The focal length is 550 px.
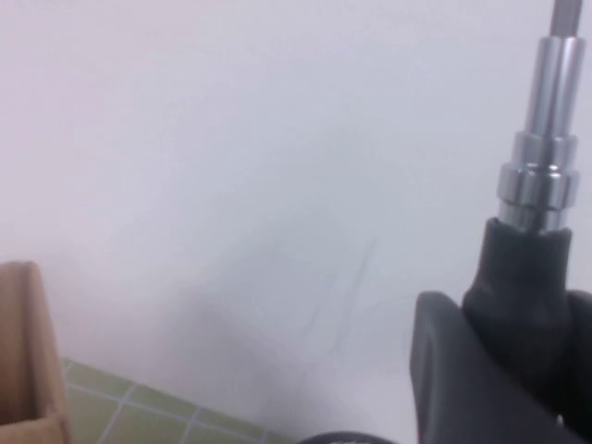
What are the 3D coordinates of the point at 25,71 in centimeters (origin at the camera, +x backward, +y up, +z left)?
(-31.8, 8.9, 14.9)

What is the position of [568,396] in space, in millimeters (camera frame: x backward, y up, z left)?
(-107, -32, -53)

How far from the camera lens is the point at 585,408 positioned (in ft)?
0.331

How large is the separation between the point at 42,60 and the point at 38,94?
21 mm

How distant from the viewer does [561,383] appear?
0.109m

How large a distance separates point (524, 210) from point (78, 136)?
0.918ft

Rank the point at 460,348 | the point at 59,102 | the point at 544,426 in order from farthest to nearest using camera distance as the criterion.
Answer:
the point at 59,102 → the point at 460,348 → the point at 544,426

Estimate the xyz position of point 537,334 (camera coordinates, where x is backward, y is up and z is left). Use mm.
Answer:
(-107, -20, -47)

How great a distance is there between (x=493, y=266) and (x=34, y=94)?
293 mm

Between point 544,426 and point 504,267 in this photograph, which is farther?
point 504,267

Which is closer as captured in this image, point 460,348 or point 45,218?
point 460,348

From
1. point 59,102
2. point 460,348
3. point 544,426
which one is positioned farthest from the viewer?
point 59,102

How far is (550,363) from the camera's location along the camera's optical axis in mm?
109

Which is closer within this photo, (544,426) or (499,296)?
(544,426)

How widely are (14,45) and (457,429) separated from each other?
0.324 m

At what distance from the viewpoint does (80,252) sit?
0.373 metres

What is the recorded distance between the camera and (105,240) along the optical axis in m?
0.361

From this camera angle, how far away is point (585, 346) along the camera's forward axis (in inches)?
3.97

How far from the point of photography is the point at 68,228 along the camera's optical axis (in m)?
0.366

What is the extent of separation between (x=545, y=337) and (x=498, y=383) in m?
0.033

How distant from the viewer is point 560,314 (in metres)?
0.106

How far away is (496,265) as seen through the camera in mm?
111
